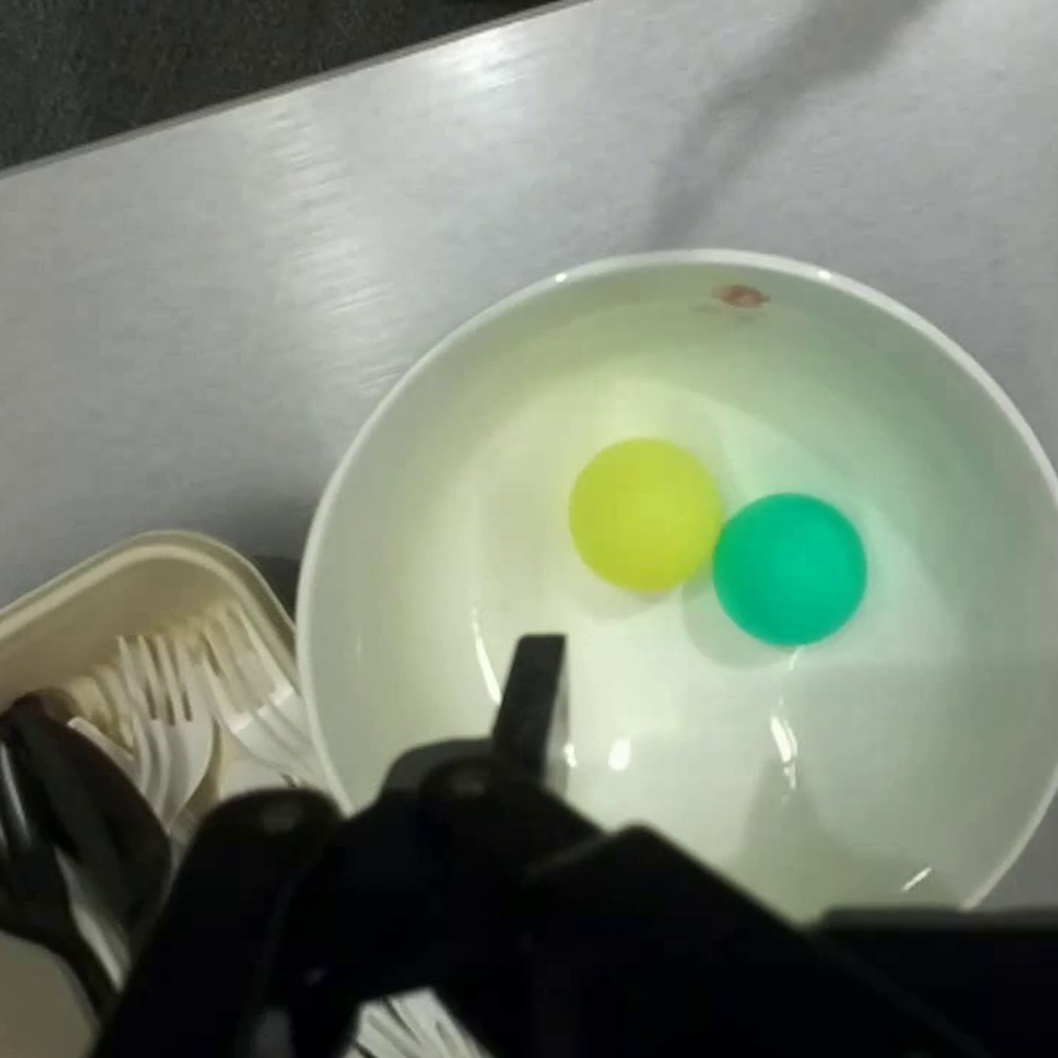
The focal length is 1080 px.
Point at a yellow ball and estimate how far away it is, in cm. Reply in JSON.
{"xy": [644, 515], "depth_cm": 27.3}
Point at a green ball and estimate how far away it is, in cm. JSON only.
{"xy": [789, 569], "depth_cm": 26.9}
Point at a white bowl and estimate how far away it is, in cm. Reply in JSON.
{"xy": [948, 719], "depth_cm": 27.5}
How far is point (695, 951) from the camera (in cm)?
8.4
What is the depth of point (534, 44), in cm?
28.8
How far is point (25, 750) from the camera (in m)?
0.31
